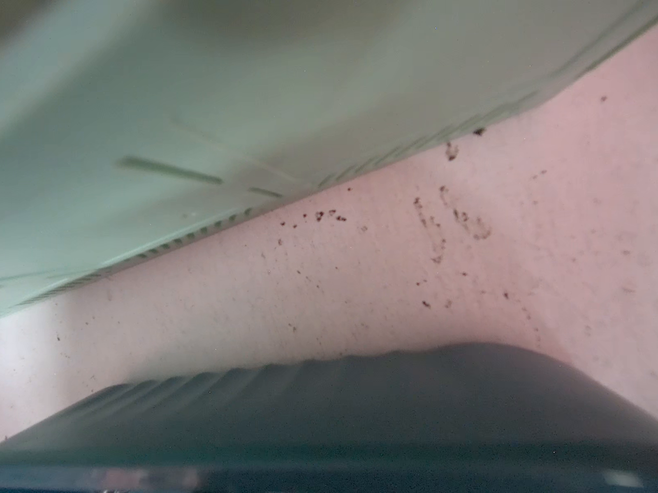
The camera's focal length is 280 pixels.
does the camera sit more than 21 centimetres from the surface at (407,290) nope
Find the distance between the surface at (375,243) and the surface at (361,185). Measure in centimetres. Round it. 2
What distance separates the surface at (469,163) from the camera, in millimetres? 96
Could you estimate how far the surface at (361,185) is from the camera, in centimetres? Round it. 10
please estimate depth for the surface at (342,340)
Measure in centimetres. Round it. 11
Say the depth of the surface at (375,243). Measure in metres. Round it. 0.10
